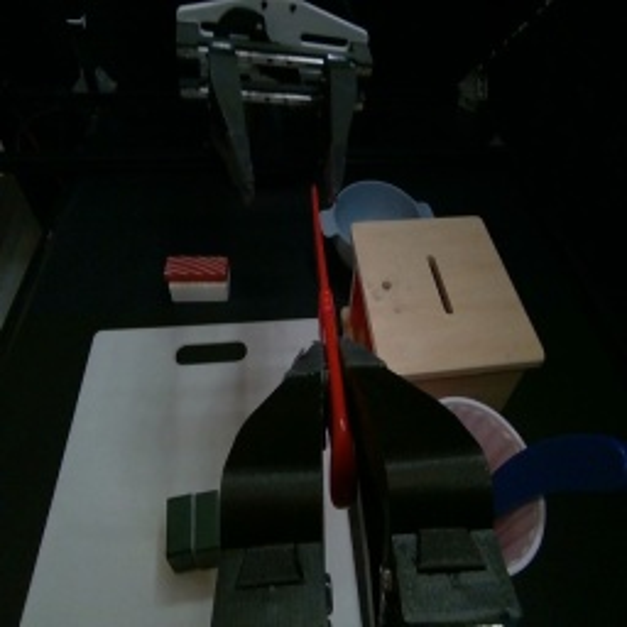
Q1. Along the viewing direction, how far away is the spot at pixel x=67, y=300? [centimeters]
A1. The depth is 47.5 cm.

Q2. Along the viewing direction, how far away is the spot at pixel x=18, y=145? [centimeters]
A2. The depth is 77.5 cm.

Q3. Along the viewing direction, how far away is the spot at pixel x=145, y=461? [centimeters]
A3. The depth is 37.6 cm.

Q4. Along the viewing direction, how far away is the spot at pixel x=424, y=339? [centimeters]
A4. The depth is 34.3 cm.

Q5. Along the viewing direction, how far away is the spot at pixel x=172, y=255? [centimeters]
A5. The depth is 52.7 cm.

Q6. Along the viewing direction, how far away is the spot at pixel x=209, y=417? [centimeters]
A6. The depth is 40.5 cm.

